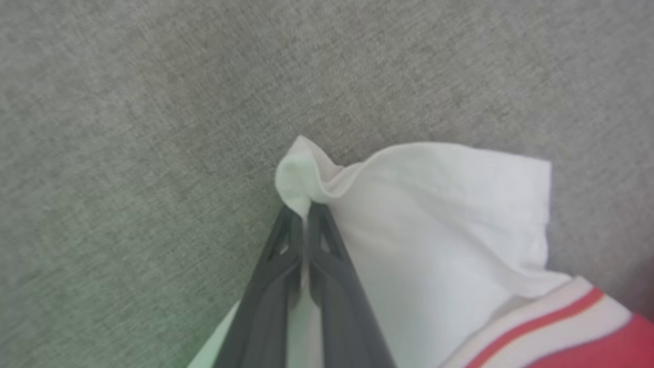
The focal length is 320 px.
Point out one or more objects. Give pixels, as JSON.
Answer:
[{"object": "white sleeve", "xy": [437, 223]}]

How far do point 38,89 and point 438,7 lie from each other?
4.10 inches

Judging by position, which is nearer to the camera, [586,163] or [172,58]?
[172,58]

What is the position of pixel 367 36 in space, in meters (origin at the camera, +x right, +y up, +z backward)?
(0.011, 0.040, -0.086)

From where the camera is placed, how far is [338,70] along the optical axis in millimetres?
86

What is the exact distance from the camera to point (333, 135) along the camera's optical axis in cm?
9.0

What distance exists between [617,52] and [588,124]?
0.024 metres

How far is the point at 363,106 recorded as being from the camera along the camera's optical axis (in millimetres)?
89

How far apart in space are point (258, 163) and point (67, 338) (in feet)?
0.224

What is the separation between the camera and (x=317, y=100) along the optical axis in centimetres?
8.6

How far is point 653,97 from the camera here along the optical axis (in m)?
0.099

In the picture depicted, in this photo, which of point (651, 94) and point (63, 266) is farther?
point (651, 94)

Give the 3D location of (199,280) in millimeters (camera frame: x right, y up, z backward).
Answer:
(-33, -25, -82)

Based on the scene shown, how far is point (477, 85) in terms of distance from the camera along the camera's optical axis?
3.65 inches

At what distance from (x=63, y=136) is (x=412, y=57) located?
9.2 cm

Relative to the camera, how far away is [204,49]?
7.7 cm

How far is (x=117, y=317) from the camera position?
0.080 metres

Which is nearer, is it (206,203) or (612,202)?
(206,203)
